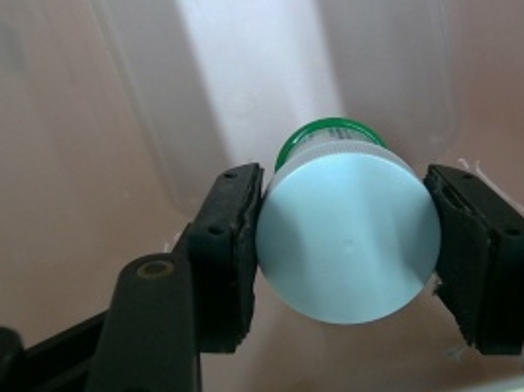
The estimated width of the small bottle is 0.038 m.
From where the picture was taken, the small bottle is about 0.083 m away.
